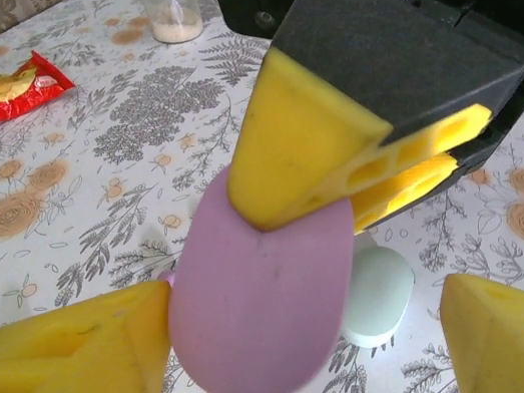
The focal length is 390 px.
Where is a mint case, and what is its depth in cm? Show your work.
Pixel: (379, 295)
Edge pixels: (369, 348), (388, 248)
Span in pixels = √((388 − 369)² + (348 − 248)²) = 102 px
True span ≈ 5.8 cm
Distance from the camera = focal length × true span ÷ span in pixels = 390 × 5.8 ÷ 102 = 22.2 cm
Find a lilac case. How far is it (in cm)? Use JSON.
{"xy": [257, 303], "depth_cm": 8.5}
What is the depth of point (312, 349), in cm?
8.2
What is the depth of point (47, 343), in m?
0.066
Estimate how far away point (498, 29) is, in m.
0.096
